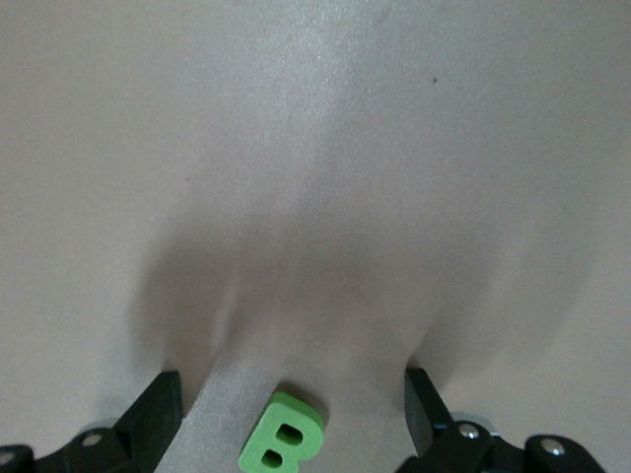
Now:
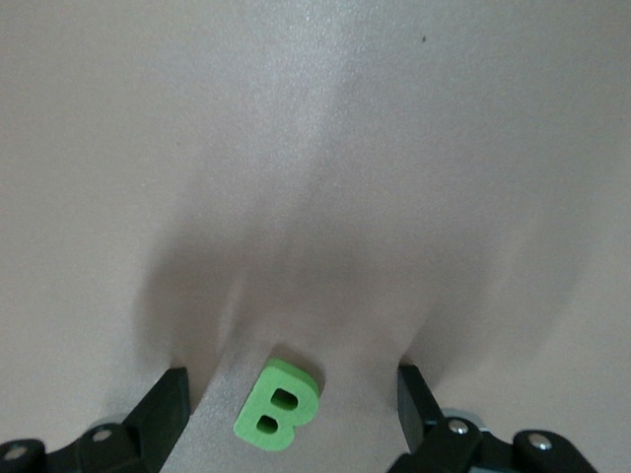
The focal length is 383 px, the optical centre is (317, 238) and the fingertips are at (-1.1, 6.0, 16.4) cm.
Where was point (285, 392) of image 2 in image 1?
[290, 427]
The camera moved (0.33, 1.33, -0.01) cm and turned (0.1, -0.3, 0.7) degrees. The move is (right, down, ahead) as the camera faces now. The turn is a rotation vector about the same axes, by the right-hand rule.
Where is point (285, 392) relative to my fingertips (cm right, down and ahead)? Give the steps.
Match in image 1: (290, 427)
Lens distortion: small
Without the rotation = (290, 427) rotated by (-0.1, 0.3, -0.7) degrees = (294, 428)
Shift in y = 428 - 392 = 36 px
Pixels from centre = 428 - 238 = 190 px
Depth = (focal length * move down - pixels from centre * move ahead) / shift = (383 * 1.33 - 190 * (-0.01)) / 36 = (509.39 - (-1.9)) / 36 = 511.29 / 36 = 14.2 cm
Right of the camera = (x - centre x) * depth / focal length = (285 - 317) * 14.2 / 383 = -1.2 cm
Down from the camera = (y - centre y) * depth / focal length = (392 - 238) * 14.2 / 383 = 5.7 cm
From the fingertips = (right, down, depth) - fingertips = (-1.2, 5.7, 14.2) - (-1.1, 6.0, 16.4) = (-0.1, -0.3, -2.2) cm
Between the fingers? yes
